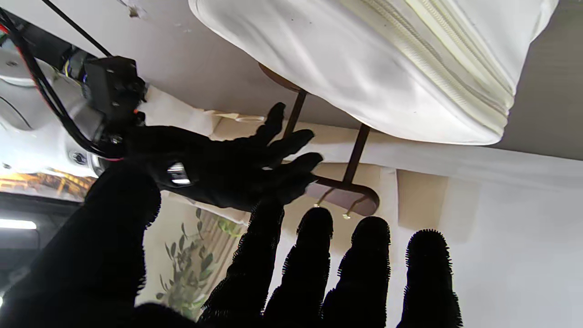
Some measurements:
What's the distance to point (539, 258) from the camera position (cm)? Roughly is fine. 38 cm.
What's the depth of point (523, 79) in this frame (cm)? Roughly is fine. 27 cm.
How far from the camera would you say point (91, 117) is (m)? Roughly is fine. 0.22 m.
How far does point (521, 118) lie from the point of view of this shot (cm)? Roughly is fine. 34 cm.
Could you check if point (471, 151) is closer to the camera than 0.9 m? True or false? True.
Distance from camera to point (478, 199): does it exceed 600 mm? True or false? False.
